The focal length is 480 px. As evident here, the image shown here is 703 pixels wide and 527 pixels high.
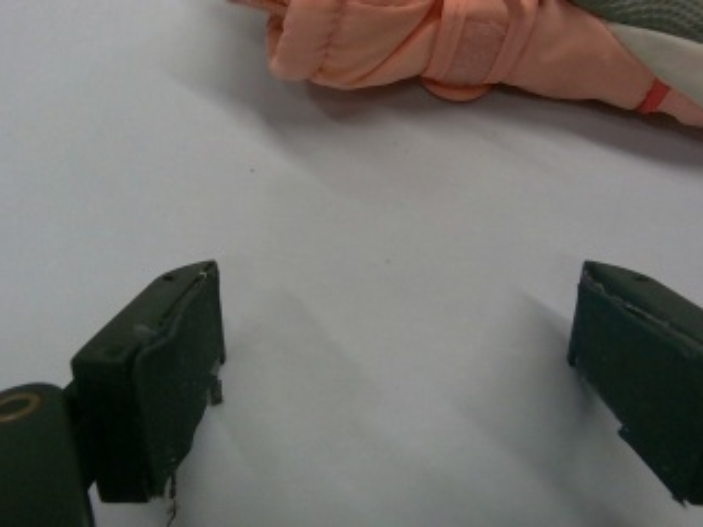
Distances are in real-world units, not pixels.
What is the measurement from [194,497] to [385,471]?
0.04 meters

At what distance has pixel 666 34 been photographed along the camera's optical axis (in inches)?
4.38

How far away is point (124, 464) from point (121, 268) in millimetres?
68

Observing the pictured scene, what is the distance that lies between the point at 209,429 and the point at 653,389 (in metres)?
0.08

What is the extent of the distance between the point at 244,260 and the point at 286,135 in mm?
43

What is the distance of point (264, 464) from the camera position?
9.9 cm

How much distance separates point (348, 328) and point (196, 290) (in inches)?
1.65

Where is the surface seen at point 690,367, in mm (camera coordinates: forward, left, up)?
(63, -45, -14)

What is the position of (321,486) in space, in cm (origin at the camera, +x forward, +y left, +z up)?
(9.7, 0.6, -4.6)

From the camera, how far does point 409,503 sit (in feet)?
0.32

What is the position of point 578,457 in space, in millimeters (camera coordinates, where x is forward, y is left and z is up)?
(100, -48, -41)

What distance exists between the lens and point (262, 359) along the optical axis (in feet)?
0.36

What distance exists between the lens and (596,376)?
0.09 metres

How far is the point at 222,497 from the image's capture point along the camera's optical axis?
96 mm

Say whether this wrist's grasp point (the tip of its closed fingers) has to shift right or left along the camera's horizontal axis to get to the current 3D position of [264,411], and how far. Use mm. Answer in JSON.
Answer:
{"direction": "left", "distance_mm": 29}

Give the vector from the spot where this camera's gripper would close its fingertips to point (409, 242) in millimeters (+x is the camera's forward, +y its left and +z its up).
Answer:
(12, -5, 12)

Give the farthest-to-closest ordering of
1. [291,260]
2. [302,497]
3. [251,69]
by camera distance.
1. [251,69]
2. [291,260]
3. [302,497]

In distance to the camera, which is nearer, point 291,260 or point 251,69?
point 291,260

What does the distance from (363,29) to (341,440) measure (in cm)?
9.4

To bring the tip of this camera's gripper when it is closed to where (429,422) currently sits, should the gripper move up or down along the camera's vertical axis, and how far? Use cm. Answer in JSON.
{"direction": "down", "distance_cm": 2.8}

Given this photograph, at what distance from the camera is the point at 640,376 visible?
74 mm

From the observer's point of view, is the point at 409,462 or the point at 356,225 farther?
the point at 356,225

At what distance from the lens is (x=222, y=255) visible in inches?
4.80

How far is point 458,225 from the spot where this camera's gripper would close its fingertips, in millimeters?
28

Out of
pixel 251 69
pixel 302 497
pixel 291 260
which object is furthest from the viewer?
pixel 251 69

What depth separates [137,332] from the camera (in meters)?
0.07
